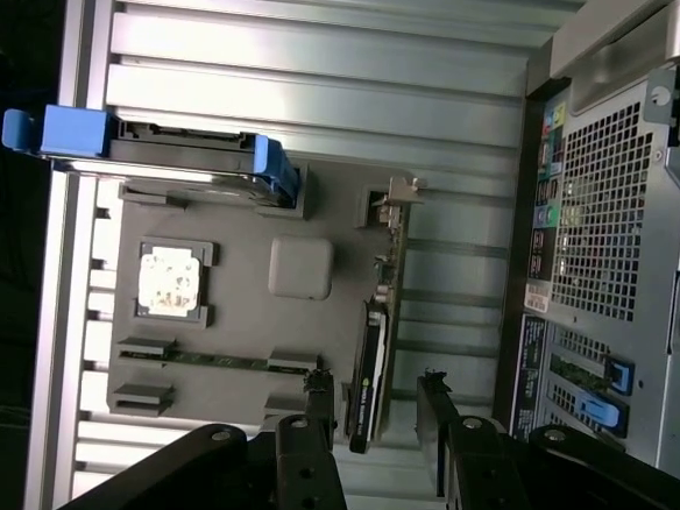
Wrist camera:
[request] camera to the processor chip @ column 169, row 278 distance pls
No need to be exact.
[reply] roughly 34 centimetres
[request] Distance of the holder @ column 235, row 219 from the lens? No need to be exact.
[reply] roughly 35 centimetres
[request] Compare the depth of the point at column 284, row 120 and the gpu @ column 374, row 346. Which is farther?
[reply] the point at column 284, row 120
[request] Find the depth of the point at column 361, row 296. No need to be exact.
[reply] roughly 35 centimetres
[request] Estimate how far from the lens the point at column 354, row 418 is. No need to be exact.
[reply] roughly 28 centimetres
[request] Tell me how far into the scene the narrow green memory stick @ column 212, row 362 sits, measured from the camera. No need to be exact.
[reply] roughly 34 centimetres
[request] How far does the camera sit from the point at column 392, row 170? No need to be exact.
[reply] roughly 35 centimetres
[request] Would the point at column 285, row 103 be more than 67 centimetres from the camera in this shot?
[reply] no
